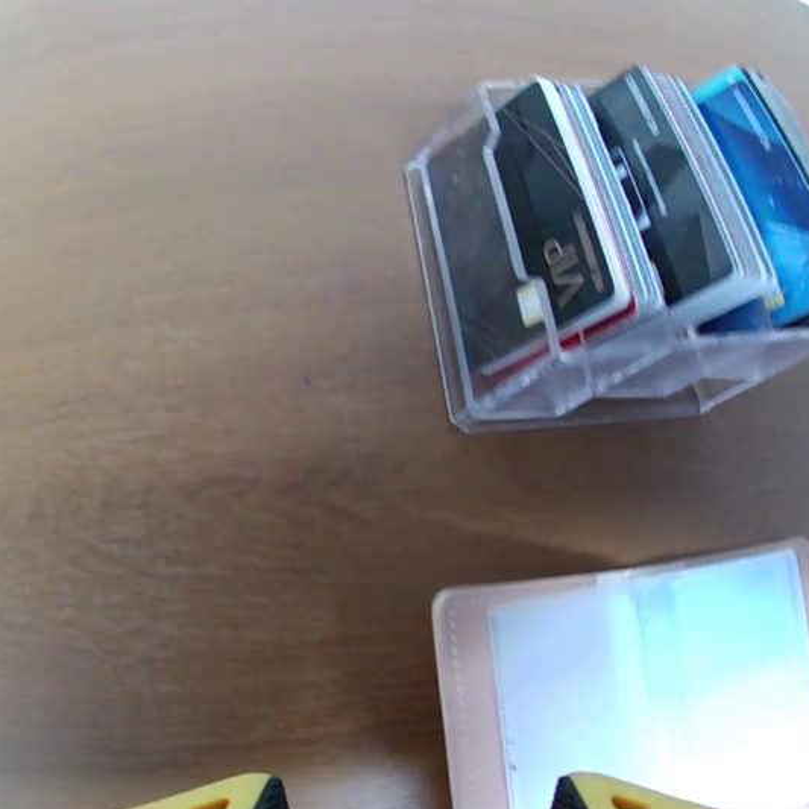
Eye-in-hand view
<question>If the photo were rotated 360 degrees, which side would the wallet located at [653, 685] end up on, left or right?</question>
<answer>Right.</answer>
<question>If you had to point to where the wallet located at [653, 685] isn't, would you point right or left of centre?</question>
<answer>Left.</answer>
